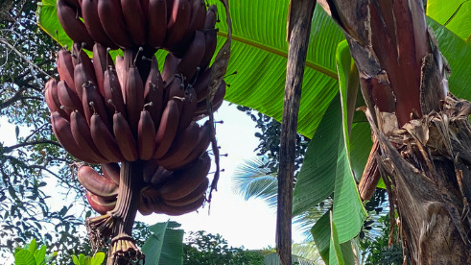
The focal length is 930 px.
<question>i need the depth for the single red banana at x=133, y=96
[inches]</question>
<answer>72.9 in</answer>
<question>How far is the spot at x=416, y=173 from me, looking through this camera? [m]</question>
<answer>1.844 m</answer>
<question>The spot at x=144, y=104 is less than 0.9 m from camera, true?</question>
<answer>no</answer>
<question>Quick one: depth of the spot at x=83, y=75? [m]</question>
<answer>1.919 m</answer>
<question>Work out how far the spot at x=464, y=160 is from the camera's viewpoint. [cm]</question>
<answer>185.0 cm</answer>
